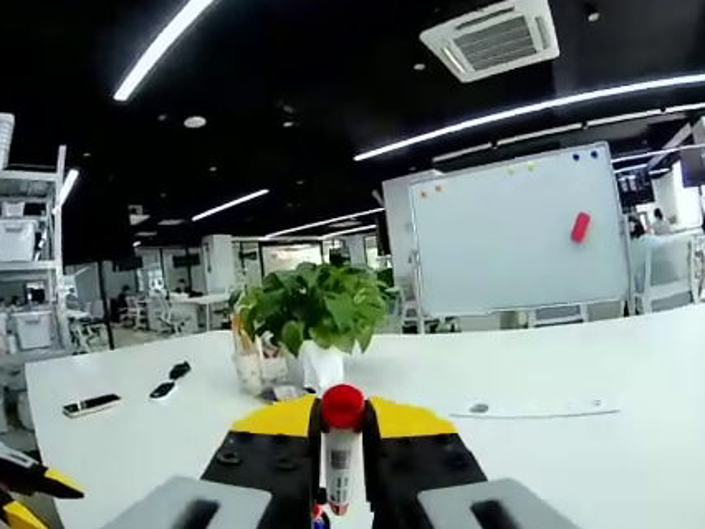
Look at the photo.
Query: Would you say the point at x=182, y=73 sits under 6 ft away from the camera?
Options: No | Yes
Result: No
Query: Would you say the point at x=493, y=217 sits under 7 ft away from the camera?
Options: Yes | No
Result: Yes
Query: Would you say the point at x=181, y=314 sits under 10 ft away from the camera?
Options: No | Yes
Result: No
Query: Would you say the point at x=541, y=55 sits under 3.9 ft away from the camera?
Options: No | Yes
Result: No
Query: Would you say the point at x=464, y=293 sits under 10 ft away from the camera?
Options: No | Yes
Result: Yes
